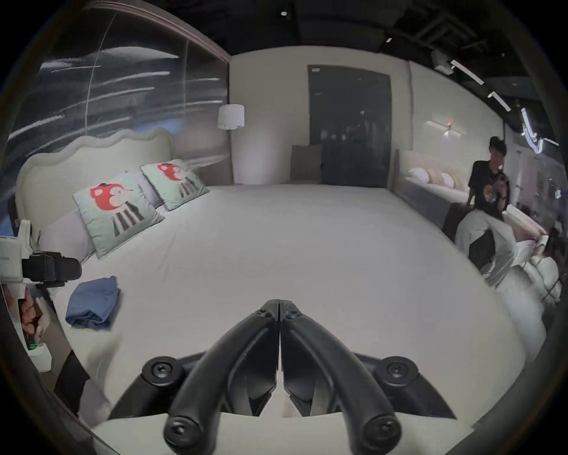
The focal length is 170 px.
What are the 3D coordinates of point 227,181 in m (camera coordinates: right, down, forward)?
(-0.941, -0.775, 2.623)

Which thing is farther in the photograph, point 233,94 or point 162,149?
point 233,94

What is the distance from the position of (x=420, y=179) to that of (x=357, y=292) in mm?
2626

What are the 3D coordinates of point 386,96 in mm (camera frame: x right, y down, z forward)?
(1724, -2215, 1898)

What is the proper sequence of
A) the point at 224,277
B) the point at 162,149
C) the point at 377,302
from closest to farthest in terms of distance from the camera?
1. the point at 377,302
2. the point at 224,277
3. the point at 162,149

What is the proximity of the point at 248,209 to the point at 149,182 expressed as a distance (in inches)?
29.83

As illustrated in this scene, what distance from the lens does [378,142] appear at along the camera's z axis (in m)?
2.321

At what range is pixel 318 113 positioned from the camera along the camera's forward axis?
2.283 meters

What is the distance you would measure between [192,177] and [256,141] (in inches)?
73.75

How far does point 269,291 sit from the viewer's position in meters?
0.357

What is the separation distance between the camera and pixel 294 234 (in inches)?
23.16

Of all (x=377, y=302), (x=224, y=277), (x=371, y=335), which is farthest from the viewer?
(x=224, y=277)

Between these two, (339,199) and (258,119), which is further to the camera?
(258,119)

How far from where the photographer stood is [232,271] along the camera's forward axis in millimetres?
415

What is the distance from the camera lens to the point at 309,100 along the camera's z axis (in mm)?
2195

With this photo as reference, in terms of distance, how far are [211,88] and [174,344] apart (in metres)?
2.933

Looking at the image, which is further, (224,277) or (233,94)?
(233,94)

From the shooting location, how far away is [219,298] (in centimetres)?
33.4

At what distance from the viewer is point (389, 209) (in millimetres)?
797

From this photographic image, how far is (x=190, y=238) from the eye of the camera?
0.569 m

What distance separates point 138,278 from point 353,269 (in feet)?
2.021

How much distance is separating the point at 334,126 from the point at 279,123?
2.954ft

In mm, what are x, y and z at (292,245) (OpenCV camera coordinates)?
(27, 52, 523)
